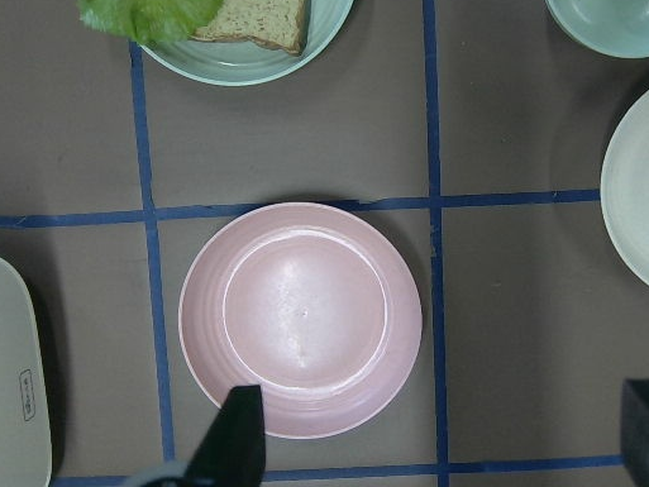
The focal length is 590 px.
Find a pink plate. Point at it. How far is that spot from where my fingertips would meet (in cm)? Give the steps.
Where the fingertips would meet: pixel (438, 396), depth: about 16.0 cm
Pink plate: pixel (300, 320), depth: about 51.0 cm
Forward = object depth - fingertip depth = 51.0 - 16.0 = 35.0 cm
Right of the fingertips: about -9.3 cm
Down from the fingertips: about 6.0 cm
Distance = sqrt(forward^2 + right^2 + down^2) = sqrt(35.0^2 + (-9.3)^2 + 6.0^2) = 36.7 cm
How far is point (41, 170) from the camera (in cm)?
49.6
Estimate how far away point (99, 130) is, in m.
0.493
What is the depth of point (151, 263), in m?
0.507
